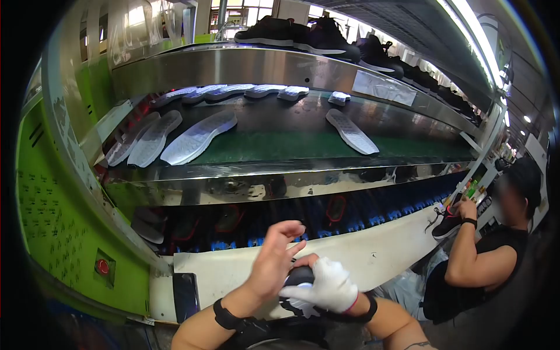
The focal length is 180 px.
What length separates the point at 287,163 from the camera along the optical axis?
0.398 m

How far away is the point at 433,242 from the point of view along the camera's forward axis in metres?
0.666

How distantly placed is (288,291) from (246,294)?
2.87 inches

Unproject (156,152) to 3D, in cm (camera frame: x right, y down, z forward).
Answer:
(-33.3, -5.0, 35.8)

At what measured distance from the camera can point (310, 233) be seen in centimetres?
69.5

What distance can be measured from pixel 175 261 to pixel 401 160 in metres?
0.822

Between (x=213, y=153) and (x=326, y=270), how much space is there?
34.9 centimetres

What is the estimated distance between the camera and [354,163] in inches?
17.56

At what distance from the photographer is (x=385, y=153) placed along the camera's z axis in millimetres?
548

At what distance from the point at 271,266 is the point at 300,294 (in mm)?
89

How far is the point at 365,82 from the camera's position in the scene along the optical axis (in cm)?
38.5

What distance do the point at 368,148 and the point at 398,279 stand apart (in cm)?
68.0

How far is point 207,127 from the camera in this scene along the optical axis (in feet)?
1.543

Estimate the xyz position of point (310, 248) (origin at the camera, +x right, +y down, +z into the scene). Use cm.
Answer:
(7.2, 26.9, 58.7)

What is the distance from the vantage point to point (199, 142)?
422 mm

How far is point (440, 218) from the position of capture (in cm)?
65.6

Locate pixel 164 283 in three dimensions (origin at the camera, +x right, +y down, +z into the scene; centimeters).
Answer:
(-39.2, 34.9, 37.7)
